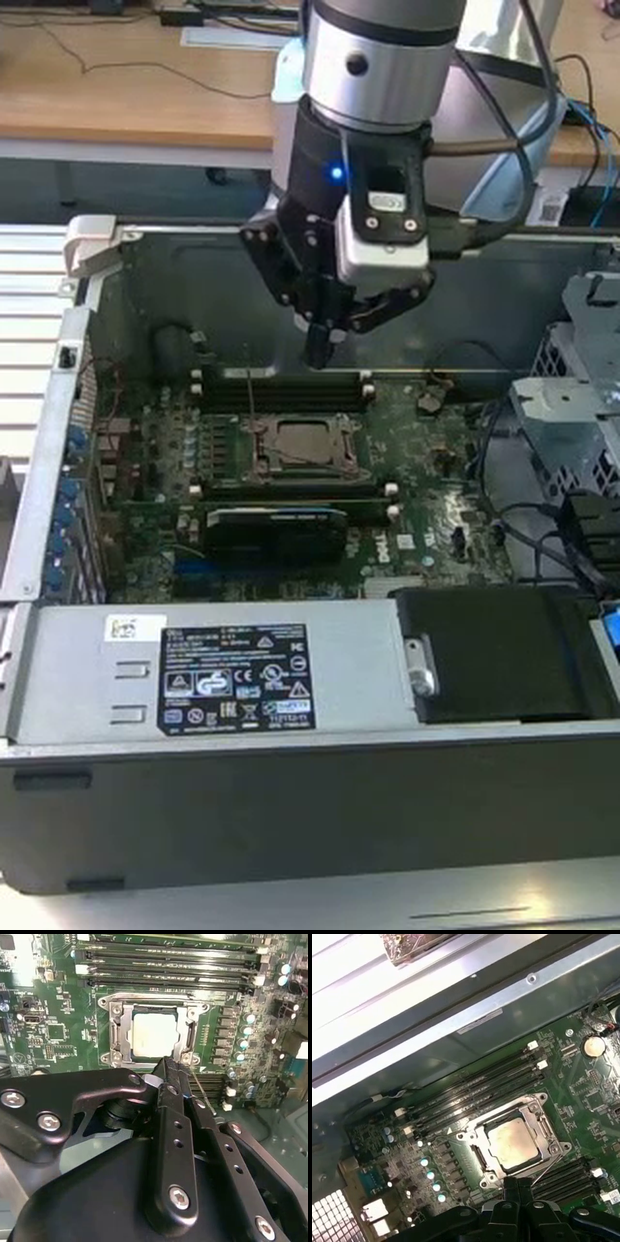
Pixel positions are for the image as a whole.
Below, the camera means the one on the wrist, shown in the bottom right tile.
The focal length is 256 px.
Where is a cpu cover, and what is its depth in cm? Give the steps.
Pixel: (547, 1127)
Opposite edges: (477, 1158), (550, 1125)
Apparent size = √((550 - 477)² + (1158 - 1125)²) = 80 px
Physical size ≈ 8.2 cm
Distance = focal length × physical size / apparent size = 256 × 8.2 / 80 = 26.2 cm
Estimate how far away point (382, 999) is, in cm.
29.6
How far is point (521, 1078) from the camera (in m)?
0.258
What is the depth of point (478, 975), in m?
0.110
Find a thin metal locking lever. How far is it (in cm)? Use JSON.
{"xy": [539, 1177], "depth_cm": 25.8}
